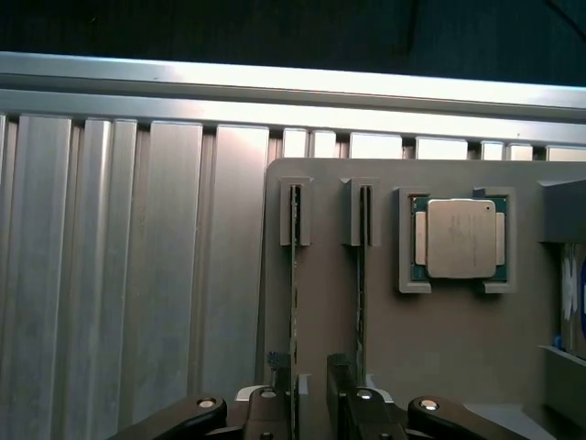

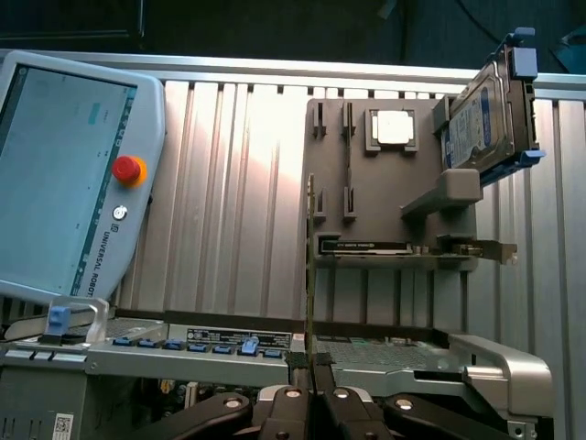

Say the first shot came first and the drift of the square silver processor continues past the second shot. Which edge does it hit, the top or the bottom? the top
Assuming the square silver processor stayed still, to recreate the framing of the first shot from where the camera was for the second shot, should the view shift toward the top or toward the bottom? toward the top
